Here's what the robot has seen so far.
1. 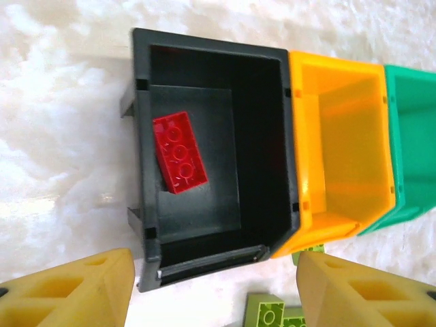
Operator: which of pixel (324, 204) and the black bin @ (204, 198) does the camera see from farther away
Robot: Pixel (324, 204).
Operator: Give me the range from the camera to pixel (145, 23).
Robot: 241 mm.
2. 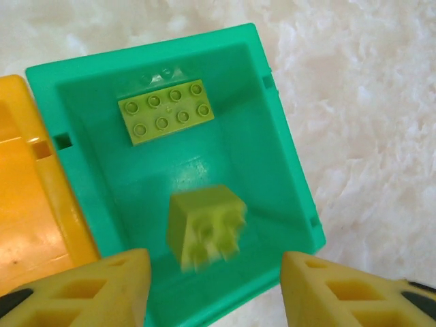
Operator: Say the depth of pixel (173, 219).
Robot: 124 mm.
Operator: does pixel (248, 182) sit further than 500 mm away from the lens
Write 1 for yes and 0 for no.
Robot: 0
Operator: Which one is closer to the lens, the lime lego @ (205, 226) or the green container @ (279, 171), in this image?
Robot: The lime lego.
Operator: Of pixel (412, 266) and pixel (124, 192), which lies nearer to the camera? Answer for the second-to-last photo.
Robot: Pixel (124, 192).
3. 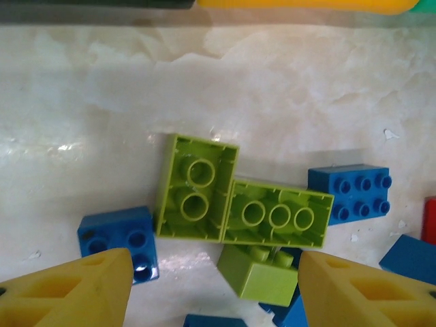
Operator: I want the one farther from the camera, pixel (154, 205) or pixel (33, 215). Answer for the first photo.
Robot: Pixel (33, 215).
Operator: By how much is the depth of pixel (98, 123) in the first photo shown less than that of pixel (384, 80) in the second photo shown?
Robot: 68 mm.
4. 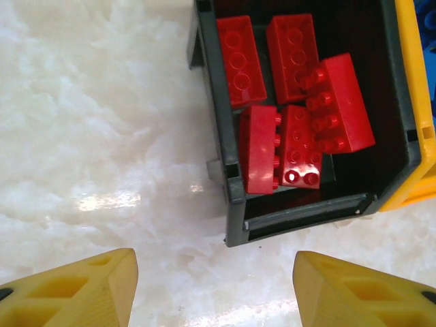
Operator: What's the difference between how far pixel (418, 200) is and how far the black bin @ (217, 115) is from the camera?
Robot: 66 mm.
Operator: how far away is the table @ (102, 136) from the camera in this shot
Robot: 209 mm.
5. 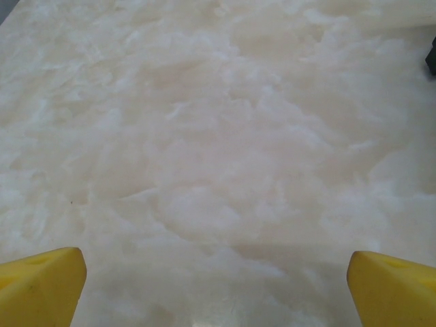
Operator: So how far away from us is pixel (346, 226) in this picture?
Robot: 129 mm.
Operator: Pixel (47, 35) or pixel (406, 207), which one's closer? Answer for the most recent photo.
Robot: Pixel (406, 207).
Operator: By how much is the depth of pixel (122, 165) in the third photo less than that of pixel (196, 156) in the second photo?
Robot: 84 mm.
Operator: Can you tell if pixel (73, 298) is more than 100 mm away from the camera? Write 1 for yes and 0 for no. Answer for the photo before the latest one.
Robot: 0
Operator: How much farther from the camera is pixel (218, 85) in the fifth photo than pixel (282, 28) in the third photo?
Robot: 38 mm.
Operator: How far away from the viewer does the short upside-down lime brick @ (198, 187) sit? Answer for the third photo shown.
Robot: 132 mm.
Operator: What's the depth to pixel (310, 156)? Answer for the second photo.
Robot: 258 mm.
